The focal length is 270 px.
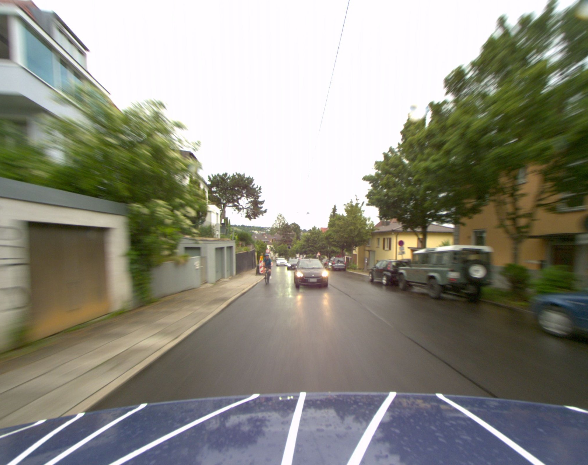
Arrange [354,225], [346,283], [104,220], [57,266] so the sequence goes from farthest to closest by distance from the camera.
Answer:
[354,225]
[346,283]
[104,220]
[57,266]

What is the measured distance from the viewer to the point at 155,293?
29.1 ft

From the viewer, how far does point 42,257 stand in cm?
518

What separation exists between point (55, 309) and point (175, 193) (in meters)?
4.58

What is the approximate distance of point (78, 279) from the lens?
19.5 ft

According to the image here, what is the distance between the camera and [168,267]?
9.76m

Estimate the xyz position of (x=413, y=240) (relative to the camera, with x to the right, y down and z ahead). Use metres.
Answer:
(14.21, 0.99, 30.95)

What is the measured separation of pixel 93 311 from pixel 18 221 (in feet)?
8.58

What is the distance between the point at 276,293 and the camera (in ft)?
38.5

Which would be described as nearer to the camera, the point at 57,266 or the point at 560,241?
the point at 57,266

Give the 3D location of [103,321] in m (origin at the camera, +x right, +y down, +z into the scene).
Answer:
(-4.68, 2.21, 6.56)

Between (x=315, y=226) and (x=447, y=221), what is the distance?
47.5 meters

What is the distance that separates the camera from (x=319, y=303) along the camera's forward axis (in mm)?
8879

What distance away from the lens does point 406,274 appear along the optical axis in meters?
12.1

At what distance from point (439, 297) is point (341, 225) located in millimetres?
23026

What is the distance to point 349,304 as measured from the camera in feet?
27.7

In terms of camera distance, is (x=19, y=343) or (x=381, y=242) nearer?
(x=19, y=343)

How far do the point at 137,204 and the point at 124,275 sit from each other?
7.78ft

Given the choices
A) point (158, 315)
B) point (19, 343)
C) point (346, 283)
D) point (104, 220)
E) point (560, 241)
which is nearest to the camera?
point (19, 343)

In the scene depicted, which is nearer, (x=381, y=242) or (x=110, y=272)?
(x=110, y=272)

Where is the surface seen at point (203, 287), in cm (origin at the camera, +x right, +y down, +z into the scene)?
(-468, 289, 1377)

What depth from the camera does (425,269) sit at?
10.5 meters

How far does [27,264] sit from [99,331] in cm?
197
